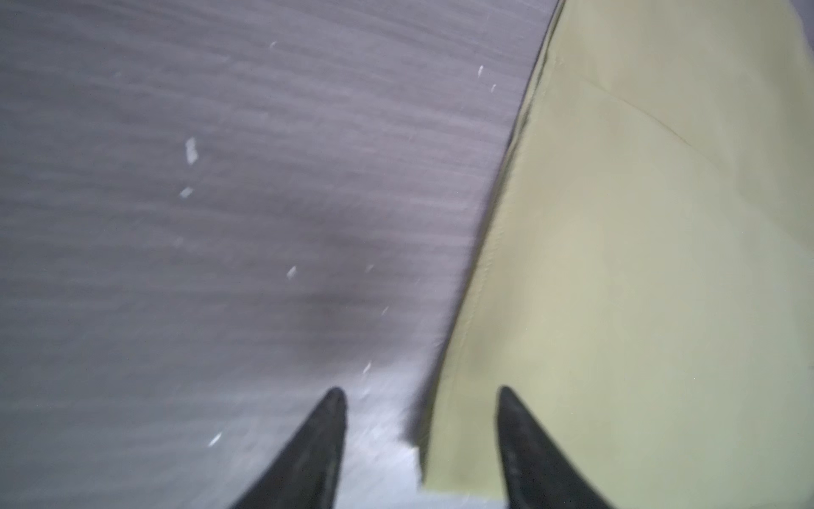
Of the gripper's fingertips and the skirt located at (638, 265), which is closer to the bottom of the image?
the gripper's fingertips
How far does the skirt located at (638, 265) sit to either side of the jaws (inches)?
6.2in right
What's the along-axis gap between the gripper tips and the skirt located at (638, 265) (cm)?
10.9cm
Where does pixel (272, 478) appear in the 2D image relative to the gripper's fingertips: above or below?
below
